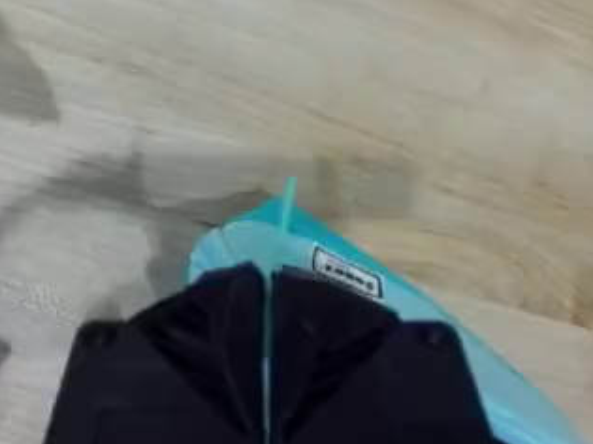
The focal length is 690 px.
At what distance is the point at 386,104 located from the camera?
337 millimetres

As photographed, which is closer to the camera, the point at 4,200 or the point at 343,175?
the point at 4,200

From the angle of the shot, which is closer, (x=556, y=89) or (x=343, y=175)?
(x=343, y=175)

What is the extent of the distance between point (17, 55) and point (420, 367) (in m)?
0.232

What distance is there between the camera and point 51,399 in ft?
0.976

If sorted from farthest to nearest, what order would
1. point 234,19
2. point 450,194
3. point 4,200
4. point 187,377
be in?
point 450,194, point 234,19, point 4,200, point 187,377

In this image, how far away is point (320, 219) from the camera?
32.8cm

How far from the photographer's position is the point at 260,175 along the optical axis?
1.055ft

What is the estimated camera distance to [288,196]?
305 millimetres

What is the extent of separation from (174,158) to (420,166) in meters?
0.120

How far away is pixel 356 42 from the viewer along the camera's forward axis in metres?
0.334

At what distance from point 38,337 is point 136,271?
51 millimetres

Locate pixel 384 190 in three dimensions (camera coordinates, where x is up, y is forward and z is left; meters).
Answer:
(0.015, 0.336, -0.042)

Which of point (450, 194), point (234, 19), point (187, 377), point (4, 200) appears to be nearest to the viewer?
point (187, 377)

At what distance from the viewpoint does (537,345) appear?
0.353 metres

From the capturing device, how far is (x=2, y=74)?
29.6 cm

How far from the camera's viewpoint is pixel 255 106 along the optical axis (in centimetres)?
32.2

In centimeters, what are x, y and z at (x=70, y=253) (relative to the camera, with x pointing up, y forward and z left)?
(-1.4, 30.1, 10.0)

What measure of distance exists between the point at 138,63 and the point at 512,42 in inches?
7.33

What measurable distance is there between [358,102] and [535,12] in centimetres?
10.6

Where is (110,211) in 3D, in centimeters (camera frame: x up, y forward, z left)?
(0.5, 30.5, 8.4)

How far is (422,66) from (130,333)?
23.0cm
